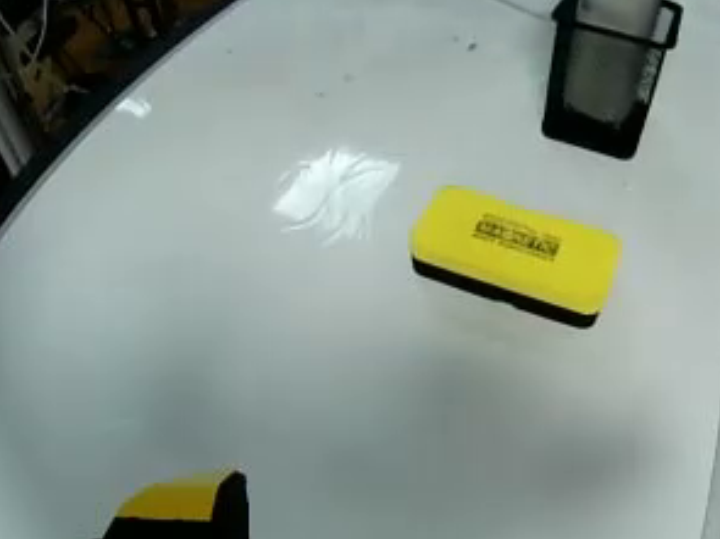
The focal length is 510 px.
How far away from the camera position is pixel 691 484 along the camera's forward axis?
19.1 centimetres

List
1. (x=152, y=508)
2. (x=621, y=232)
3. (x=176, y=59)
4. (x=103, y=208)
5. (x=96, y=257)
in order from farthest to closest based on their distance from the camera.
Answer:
(x=176, y=59) > (x=103, y=208) > (x=96, y=257) > (x=621, y=232) > (x=152, y=508)

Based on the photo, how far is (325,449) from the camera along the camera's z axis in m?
0.24

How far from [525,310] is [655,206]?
0.12 meters

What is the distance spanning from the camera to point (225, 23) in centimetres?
54.4

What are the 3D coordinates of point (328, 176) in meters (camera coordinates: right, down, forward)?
(-0.024, -0.063, 0.355)

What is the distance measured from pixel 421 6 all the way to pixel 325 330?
1.252 ft

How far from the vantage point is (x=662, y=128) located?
336 mm

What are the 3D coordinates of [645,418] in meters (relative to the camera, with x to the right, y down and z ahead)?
(0.136, 0.076, 0.217)

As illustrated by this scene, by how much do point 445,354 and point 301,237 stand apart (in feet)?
0.40

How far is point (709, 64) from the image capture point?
383mm

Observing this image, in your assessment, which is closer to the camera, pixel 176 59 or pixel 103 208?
pixel 103 208

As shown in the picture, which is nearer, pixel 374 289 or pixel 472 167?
pixel 374 289

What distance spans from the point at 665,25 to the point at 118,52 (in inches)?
100.73

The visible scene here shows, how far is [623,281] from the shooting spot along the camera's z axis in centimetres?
26.5

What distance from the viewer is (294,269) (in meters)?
0.31

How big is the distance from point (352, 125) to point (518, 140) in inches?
4.99

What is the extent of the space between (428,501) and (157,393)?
0.16 metres

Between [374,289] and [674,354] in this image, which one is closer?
[674,354]

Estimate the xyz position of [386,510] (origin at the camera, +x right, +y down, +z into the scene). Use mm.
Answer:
(6, 110, 220)

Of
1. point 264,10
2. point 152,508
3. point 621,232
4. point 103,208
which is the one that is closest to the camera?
point 152,508

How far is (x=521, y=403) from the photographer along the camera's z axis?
23.6cm

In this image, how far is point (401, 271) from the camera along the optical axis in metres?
0.30
